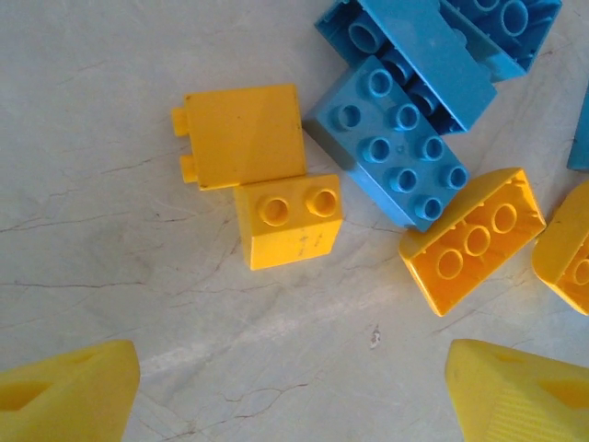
Teleop check — nudging the hand 0.81 in forward, would it still be short of the yellow brick seen at (287, 221)? Write 1 for yes and 0 for no. 1
Check: the blue brick seen at (396, 138) lies to the left of the end effector? Write 1 for yes and 0 for no. 0
What's the depth of the blue brick seen at (396, 138) in this frame, in inches? Round it. 5
How should the TCP move vertically in its camera image, up or down, to point straight at the blue brick seen at (396, 138)? up
